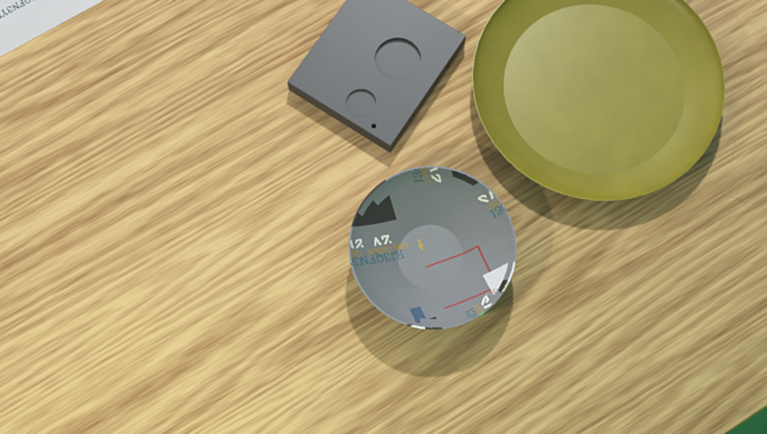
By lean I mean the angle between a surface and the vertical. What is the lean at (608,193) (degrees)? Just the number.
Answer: 55
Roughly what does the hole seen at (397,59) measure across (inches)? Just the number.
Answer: 2
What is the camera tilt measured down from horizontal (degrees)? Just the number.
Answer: 75
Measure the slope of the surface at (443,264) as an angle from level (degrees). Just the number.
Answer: 0
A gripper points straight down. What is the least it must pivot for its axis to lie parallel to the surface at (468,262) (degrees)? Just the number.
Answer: 50
